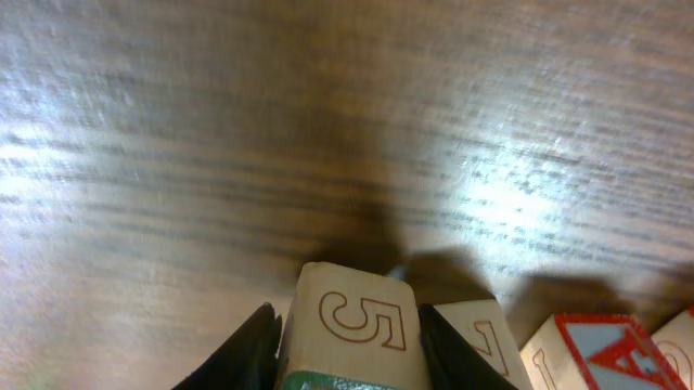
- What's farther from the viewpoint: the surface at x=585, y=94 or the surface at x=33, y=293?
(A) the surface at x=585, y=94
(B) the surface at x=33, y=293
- (B) the surface at x=33, y=293
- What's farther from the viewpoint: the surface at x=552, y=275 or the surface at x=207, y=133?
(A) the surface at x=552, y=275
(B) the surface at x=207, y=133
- (A) the surface at x=552, y=275
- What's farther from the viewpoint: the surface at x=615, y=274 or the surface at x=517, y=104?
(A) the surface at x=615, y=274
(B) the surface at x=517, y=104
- (A) the surface at x=615, y=274
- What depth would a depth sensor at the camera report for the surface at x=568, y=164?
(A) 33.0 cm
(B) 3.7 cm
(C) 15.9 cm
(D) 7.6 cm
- (D) 7.6 cm
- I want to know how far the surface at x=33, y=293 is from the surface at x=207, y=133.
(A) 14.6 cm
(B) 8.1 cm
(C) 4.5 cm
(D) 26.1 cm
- (B) 8.1 cm
